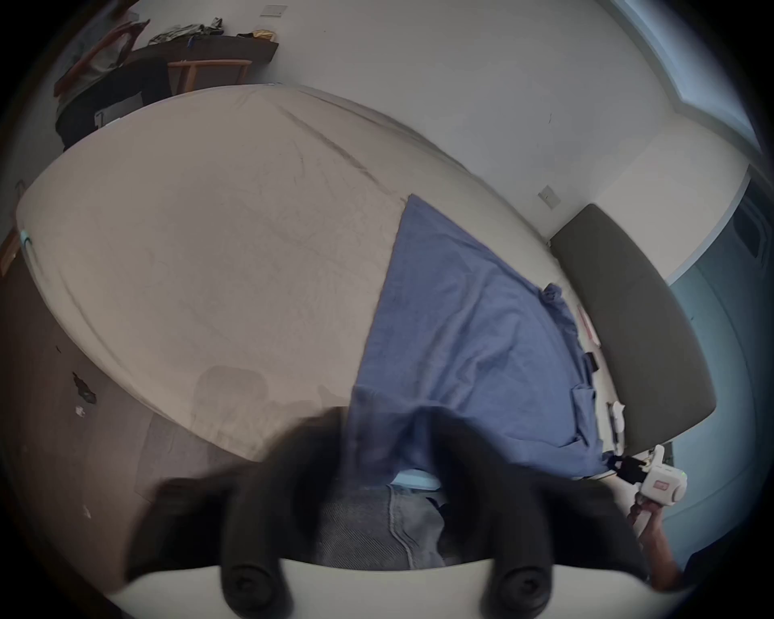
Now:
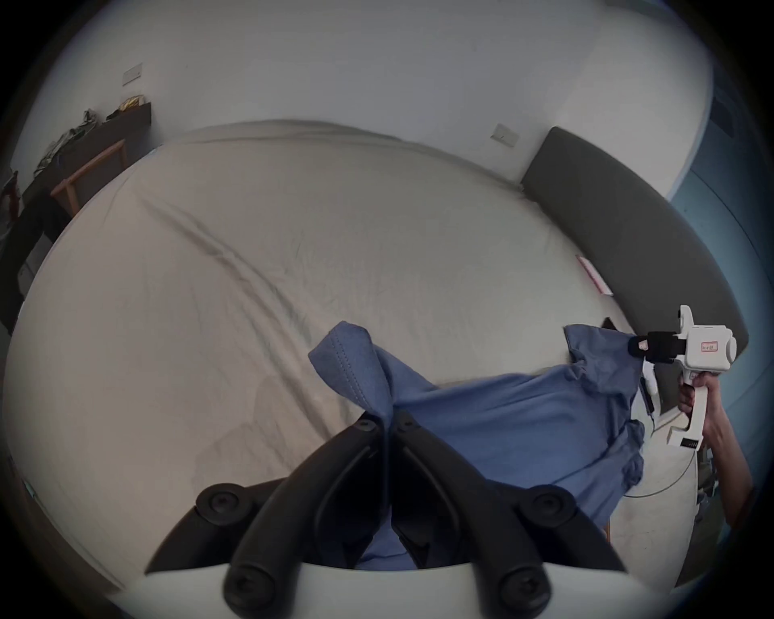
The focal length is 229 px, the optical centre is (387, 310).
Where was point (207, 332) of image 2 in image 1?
[357, 195]
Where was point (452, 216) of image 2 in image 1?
[496, 228]
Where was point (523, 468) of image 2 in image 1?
[529, 359]
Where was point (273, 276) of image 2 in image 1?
[397, 195]
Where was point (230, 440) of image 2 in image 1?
[367, 243]
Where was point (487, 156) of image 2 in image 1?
[529, 209]
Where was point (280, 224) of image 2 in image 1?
[398, 175]
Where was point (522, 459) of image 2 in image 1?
[527, 355]
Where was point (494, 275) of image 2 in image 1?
[516, 269]
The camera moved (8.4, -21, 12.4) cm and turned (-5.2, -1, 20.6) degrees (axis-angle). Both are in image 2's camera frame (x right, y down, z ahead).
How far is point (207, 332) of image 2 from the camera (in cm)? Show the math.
Match in image 1: (357, 195)
Lens distortion: too large to triangulate
Depth by eye ~ 19.7 cm
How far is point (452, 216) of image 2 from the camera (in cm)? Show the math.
Match in image 1: (496, 228)
Lens distortion: too large to triangulate
Depth by eye ~ 51.1 cm
